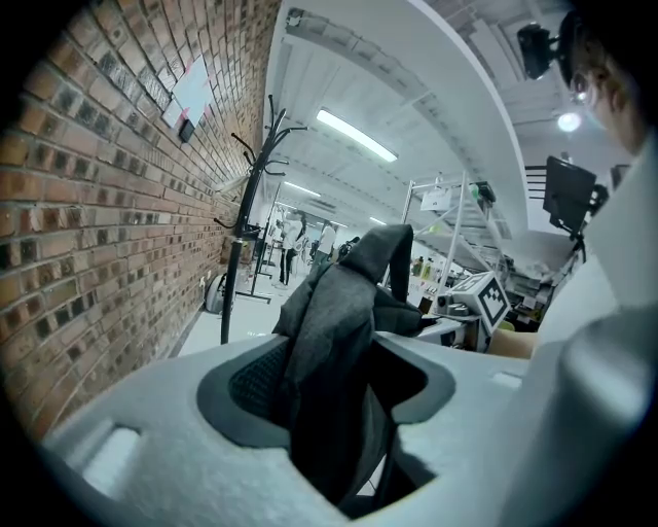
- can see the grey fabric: True.
